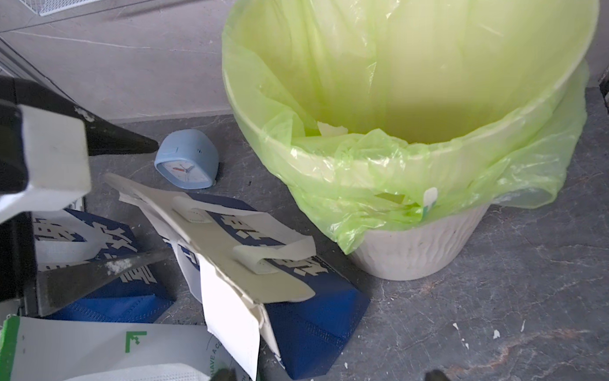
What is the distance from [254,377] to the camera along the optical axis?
0.223 m

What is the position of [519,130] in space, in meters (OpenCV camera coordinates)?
(0.111, -0.029, 0.144)

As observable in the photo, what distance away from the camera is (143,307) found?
46.9cm

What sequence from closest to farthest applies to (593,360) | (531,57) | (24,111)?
(24,111) < (531,57) < (593,360)

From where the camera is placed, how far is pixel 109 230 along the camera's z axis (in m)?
0.535

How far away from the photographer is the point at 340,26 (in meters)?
0.329

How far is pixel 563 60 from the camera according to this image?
0.563ft

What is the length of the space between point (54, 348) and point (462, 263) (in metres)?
0.428

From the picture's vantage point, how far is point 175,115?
2.597ft

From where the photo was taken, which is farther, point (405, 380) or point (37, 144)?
point (405, 380)

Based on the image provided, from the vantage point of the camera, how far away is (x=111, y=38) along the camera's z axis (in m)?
0.650

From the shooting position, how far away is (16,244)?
19.9 centimetres

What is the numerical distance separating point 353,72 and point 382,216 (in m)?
0.234

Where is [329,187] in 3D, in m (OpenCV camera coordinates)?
(0.015, -0.001, 0.169)

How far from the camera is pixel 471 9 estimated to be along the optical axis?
0.915 feet

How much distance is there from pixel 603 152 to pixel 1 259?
65.5 cm

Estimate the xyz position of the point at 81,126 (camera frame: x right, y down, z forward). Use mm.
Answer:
(-92, -24, 136)

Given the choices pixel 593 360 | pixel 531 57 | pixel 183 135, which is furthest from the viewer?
pixel 183 135

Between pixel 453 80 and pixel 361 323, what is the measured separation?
30.8 cm

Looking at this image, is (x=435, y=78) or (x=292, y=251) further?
(x=435, y=78)

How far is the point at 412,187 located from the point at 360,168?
2.9 cm

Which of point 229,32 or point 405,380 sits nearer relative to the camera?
point 229,32

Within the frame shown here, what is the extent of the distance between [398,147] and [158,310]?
1.590 ft
